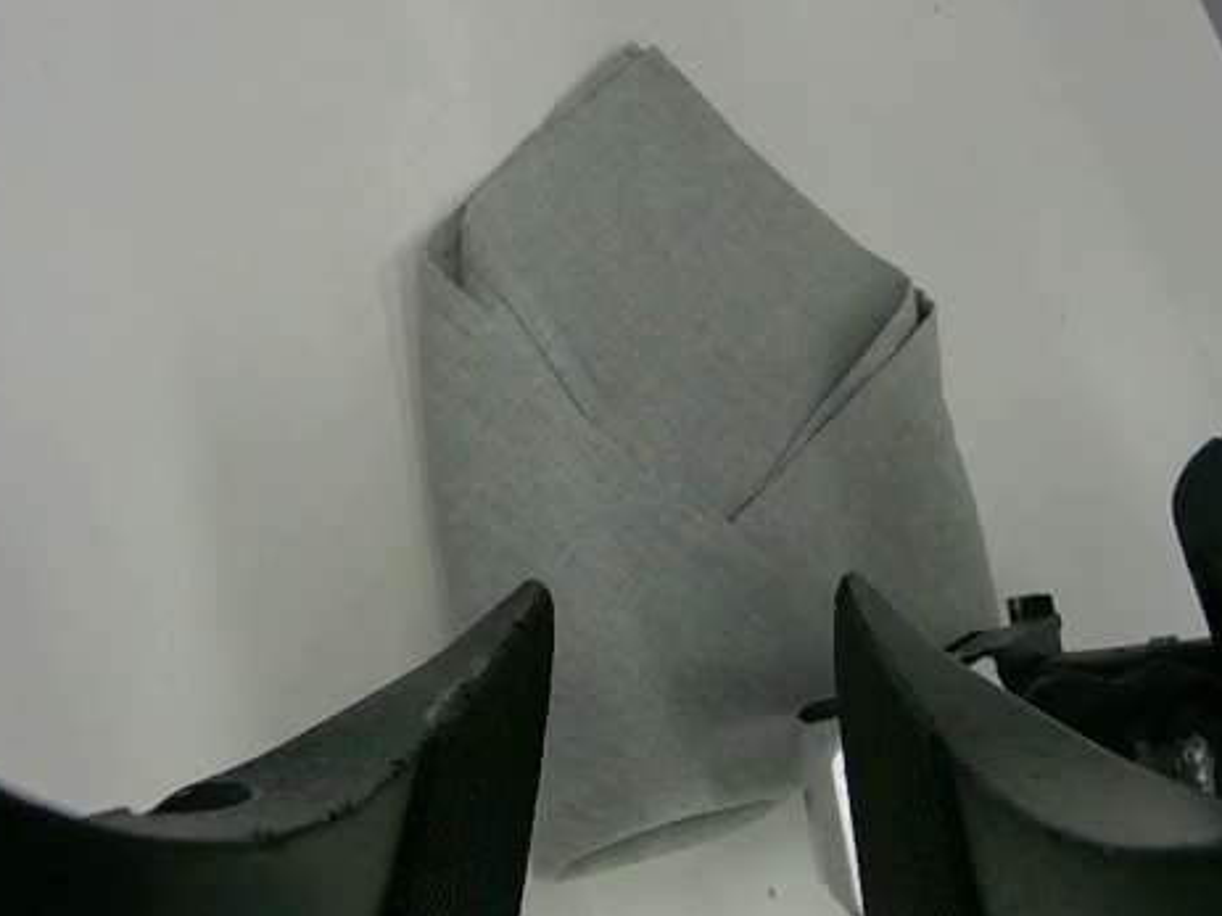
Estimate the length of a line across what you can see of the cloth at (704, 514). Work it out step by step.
Real size ≈ 32.8 cm
Edge pixels: (608, 63), (767, 809)
Apparent size = √((767 - 608)² + (809 - 63)²) = 763 px
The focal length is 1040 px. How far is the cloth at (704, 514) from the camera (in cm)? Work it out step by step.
Distance from the camera = focal length · real size / apparent size = 1040 · 32.8 / 763 = 44.7 cm
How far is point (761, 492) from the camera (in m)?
0.422
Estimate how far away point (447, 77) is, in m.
0.426
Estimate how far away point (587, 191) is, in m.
0.437
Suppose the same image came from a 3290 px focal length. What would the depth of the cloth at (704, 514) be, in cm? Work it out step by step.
Distance from the camera = focal length · real size / apparent size = 3290 · 32.8 / 763 = 141.4 cm
